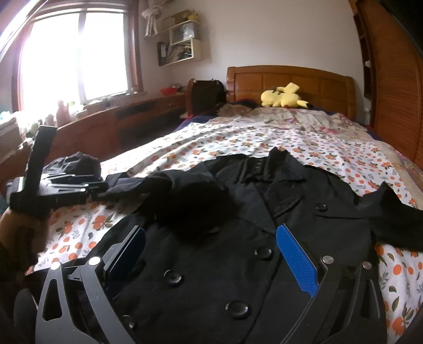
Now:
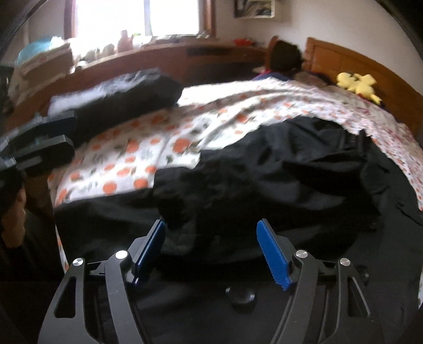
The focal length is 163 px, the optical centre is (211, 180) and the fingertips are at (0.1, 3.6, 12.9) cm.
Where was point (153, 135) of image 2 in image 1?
[81, 215]
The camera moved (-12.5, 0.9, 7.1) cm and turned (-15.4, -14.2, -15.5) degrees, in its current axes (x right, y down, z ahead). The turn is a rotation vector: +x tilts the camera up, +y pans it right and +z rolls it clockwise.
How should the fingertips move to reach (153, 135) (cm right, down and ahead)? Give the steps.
Match in image 1: (81, 215)
Lens distortion: too large to triangulate
Estimated depth ≈ 30.6 cm
Right of the camera ≈ -11.7 cm
Down from the camera ≈ -9.1 cm
Offset = (right, down, depth) - fingertips = (-11.7, -9.1, 30.6) - (0.1, 3.6, 12.9) = (-11.8, -12.7, 17.7) cm
If I closed now, would that point be between the fingertips? no
